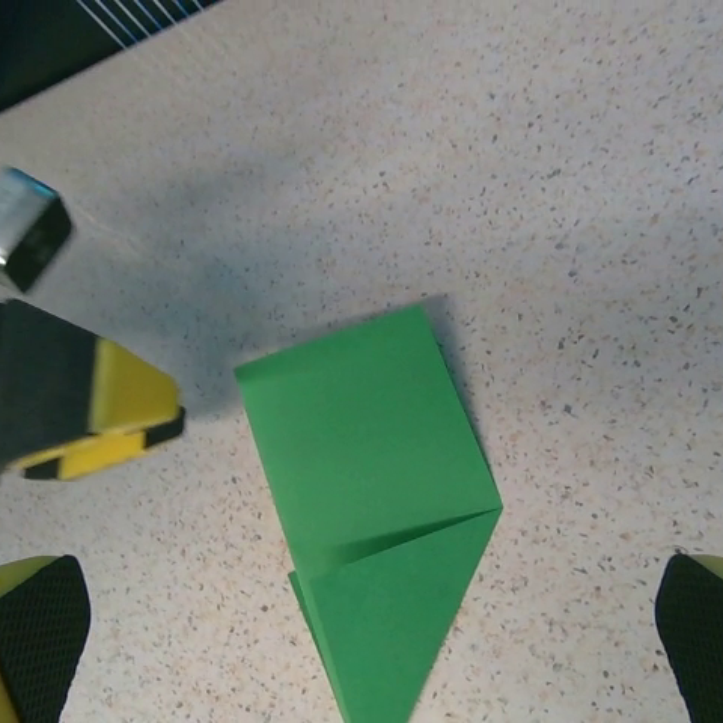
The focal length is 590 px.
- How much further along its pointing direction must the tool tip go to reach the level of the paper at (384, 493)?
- Around 151 mm to go.
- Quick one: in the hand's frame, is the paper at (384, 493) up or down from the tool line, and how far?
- It's 100 mm down in the gripper's frame.
